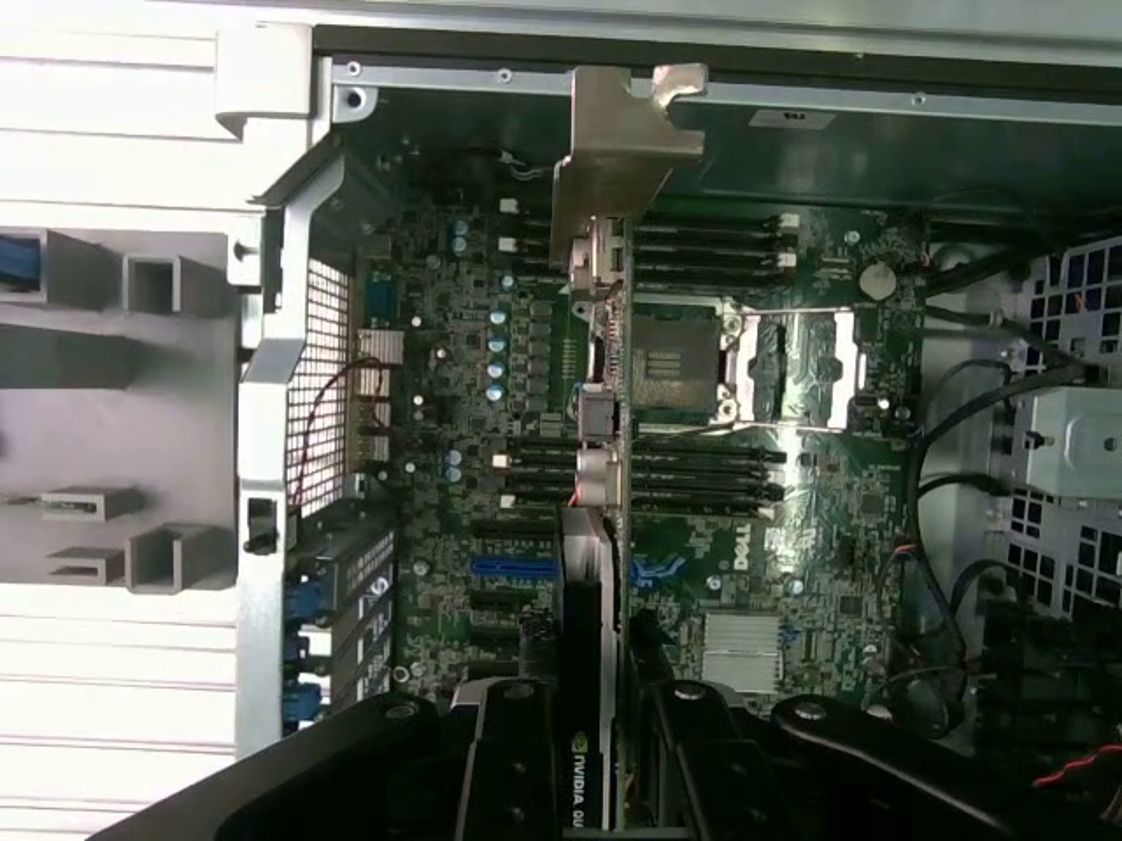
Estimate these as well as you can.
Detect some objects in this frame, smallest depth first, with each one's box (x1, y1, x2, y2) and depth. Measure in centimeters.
black cable: [905, 364, 1085, 657]; 31.4 cm
black cable: [926, 305, 1085, 364]; 36.0 cm
black cable: [950, 559, 1006, 617]; 36.7 cm
green motherboard: [363, 201, 926, 708]; 37.6 cm
black cable: [926, 247, 1050, 298]; 38.2 cm
black cable: [919, 473, 1010, 498]; 39.2 cm

